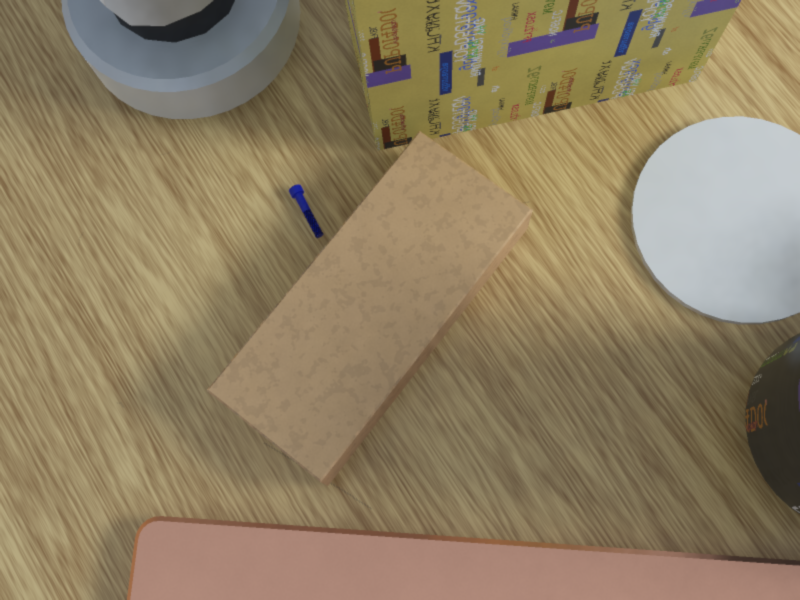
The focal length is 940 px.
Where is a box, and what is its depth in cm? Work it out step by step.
Pixel: (371, 307)
Endpoints: (266, 438), (479, 173)
Size in the image = √((479 - 266)² + (438 - 173)²) = 340 px
Actual size ≈ 14.0 cm
Distance from the camera = focal length × actual size / size in the image = 940 × 14.0 / 340 = 38.7 cm
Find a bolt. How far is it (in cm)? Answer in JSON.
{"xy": [305, 208], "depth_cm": 41.8}
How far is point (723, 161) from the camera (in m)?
0.42
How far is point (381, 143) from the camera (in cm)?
42.1
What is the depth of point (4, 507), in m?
0.40
